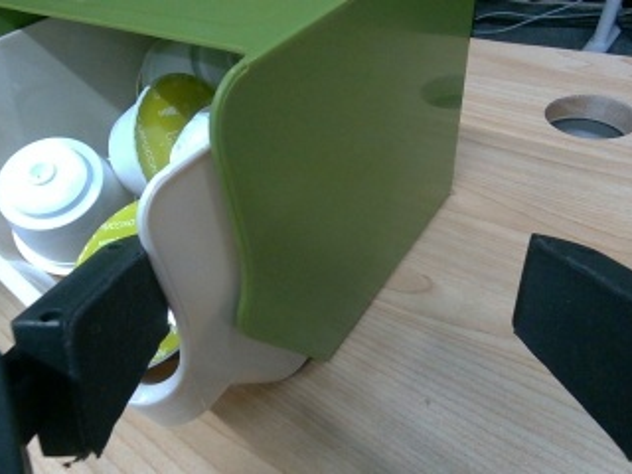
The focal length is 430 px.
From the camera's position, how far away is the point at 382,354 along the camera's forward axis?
0.175 m

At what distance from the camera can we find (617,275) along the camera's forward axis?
0.076 metres

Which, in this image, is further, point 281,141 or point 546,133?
point 546,133

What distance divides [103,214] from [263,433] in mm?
101

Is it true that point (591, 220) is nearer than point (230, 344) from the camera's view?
No

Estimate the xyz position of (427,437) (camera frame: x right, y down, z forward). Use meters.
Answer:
(0.039, 0.071, 0.152)

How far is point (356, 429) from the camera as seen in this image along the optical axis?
0.513ft

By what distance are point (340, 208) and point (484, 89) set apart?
220mm

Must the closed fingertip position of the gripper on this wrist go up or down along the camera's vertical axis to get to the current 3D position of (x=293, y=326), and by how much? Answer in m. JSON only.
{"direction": "down", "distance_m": 0.020}

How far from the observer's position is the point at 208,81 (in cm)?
16.2

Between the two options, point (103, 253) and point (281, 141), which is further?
point (281, 141)

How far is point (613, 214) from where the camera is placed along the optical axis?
0.211 metres

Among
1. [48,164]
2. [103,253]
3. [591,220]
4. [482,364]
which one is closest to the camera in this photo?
[103,253]

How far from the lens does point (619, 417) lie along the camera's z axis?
0.072 metres

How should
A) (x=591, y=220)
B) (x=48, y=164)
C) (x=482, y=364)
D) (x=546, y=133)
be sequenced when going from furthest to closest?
(x=546, y=133), (x=591, y=220), (x=482, y=364), (x=48, y=164)

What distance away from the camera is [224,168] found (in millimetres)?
84

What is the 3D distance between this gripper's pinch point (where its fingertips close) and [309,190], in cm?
2.2

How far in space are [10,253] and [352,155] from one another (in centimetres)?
15.0

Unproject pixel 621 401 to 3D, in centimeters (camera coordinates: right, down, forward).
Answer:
(5.0, 2.7, 7.2)

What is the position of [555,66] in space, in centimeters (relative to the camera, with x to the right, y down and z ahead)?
(17.0, -12.2, 31.1)

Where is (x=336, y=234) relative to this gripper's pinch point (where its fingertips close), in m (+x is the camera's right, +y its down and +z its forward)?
(0.003, -0.009, 0.027)

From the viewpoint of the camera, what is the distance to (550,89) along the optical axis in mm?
292

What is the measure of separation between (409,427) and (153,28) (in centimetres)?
14.9

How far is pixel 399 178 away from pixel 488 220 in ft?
0.250

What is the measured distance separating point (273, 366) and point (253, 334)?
0.048m

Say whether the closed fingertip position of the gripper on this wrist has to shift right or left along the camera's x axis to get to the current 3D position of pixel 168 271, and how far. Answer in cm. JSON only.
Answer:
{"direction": "left", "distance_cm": 3.3}

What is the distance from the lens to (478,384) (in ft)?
0.533
